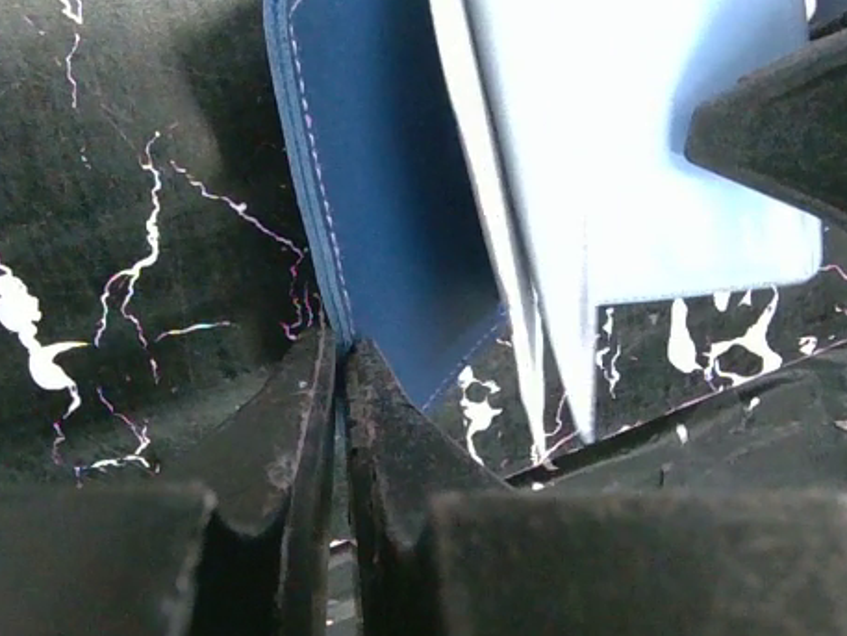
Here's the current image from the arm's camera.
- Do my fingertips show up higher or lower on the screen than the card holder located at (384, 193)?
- Lower.
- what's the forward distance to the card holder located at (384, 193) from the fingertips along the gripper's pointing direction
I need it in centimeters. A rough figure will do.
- Roughly 2 centimeters.
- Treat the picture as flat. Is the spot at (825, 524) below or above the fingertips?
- Below.
